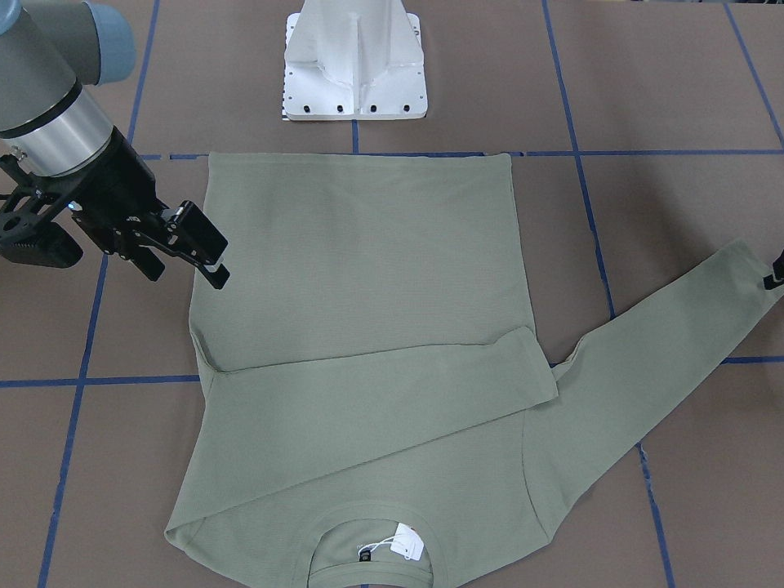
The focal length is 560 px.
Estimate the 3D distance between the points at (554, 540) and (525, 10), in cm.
102.3
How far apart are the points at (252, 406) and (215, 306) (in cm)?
17.1
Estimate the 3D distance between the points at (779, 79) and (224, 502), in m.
1.279
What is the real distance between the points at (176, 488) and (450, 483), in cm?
36.8
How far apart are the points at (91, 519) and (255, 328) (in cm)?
32.7
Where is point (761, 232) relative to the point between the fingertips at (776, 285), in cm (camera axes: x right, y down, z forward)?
0.8, -9.3, 5.0
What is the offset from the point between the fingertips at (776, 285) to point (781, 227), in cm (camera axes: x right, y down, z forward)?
4.5, -10.2, 5.5
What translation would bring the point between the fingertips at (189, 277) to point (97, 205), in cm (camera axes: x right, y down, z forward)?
-2.9, -5.5, -12.9
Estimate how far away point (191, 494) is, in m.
0.742
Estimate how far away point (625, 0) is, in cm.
118.7
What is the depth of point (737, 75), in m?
1.124
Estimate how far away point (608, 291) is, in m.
0.914
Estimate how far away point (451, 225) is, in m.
0.940
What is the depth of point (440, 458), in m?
0.785
